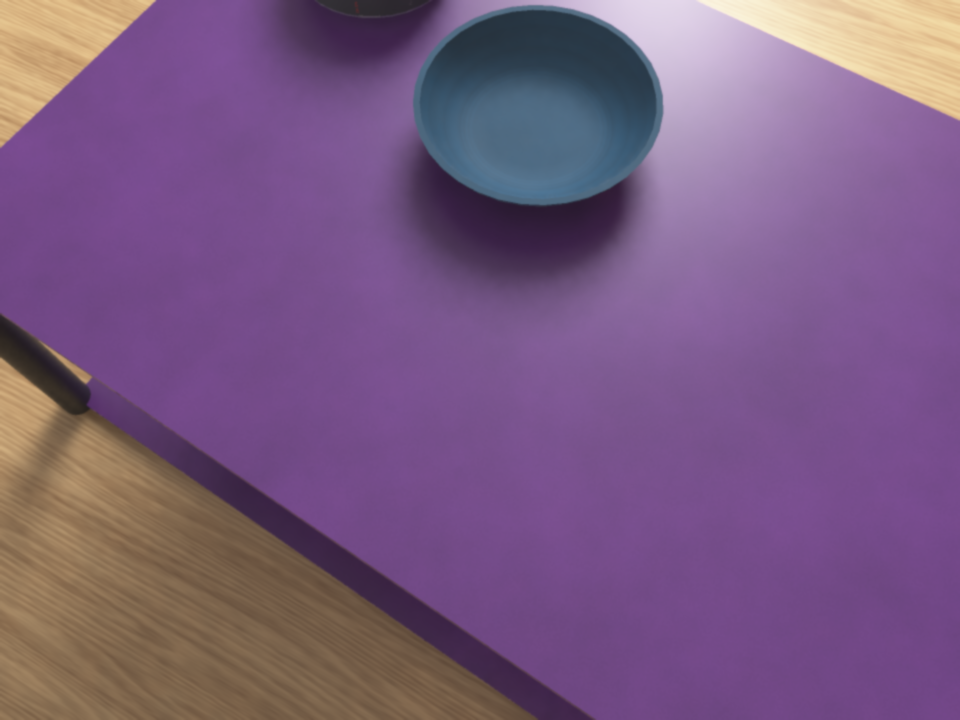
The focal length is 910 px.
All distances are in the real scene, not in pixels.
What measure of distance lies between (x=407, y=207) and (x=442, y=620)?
0.238 meters

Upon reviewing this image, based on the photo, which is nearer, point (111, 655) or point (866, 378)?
point (866, 378)

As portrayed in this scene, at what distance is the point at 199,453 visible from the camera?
0.550 meters

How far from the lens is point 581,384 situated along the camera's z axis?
1.206 feet

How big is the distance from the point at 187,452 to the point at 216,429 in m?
0.204

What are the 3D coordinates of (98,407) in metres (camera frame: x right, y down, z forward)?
(-0.237, 0.029, 0.563)

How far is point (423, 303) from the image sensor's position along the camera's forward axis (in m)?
0.384

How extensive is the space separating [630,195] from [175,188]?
204mm

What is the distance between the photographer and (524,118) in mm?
417

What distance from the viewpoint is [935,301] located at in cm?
38.1

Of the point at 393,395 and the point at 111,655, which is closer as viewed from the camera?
the point at 393,395

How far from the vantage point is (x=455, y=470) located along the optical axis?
354mm

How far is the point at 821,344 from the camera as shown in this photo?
37.3 cm

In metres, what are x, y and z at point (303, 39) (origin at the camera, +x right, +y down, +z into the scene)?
(-0.086, -0.157, 0.444)

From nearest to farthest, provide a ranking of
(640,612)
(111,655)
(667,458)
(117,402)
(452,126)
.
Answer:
1. (640,612)
2. (667,458)
3. (452,126)
4. (111,655)
5. (117,402)

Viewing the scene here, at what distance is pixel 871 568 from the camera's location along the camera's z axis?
336 mm

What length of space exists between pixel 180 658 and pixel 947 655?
387 mm
